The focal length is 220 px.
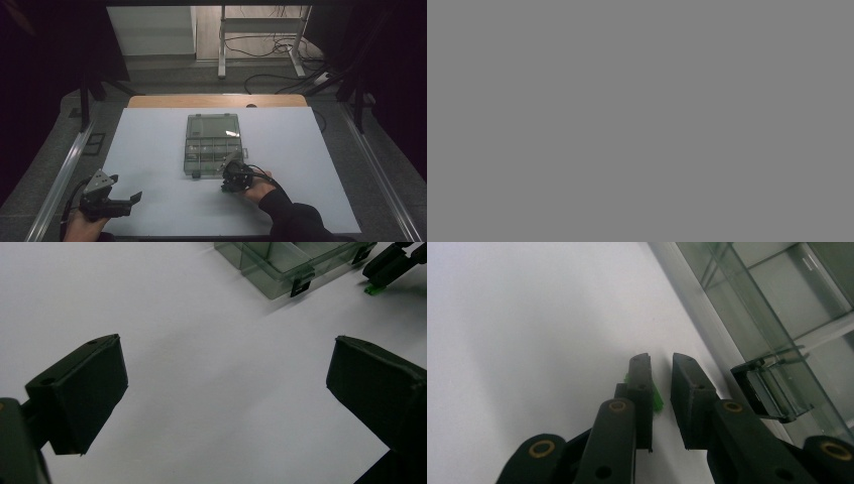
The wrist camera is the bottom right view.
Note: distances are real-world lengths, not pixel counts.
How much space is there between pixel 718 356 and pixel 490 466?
0.443ft

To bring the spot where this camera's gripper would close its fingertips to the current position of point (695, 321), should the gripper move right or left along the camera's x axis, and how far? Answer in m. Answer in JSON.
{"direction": "right", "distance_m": 0.022}

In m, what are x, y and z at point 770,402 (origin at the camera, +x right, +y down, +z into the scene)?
(0.052, 0.016, 0.087)

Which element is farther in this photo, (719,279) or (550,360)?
(550,360)

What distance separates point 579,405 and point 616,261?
0.09 meters

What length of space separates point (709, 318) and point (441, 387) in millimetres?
155

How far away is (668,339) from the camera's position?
12.0cm

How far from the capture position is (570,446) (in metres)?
0.06

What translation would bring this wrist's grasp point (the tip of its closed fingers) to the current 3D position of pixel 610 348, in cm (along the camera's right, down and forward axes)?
(-2.5, -1.4, 0.9)

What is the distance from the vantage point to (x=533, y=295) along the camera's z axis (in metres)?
0.13

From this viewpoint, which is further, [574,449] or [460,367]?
[460,367]

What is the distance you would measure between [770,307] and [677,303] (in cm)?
5.5

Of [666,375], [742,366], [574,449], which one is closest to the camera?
[574,449]

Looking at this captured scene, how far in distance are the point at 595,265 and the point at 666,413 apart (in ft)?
0.31

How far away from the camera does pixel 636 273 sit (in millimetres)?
126

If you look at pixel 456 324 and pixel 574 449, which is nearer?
pixel 574 449

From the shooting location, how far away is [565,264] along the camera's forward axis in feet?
0.42

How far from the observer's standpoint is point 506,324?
0.13m

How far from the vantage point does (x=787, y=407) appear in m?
0.08

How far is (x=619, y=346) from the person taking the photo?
0.12 meters

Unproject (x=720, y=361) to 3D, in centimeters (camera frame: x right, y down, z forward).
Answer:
(4.3, -0.1, 11.7)

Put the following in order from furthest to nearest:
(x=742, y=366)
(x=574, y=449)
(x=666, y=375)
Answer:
(x=666, y=375), (x=742, y=366), (x=574, y=449)

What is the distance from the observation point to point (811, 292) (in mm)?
117

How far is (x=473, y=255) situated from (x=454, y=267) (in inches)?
0.52

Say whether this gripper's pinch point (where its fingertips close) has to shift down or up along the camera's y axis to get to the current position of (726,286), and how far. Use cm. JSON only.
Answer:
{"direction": "up", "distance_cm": 3.9}

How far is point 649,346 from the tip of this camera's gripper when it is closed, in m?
0.02

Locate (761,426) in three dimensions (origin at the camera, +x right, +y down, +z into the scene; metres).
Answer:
(0.034, 0.018, 0.060)
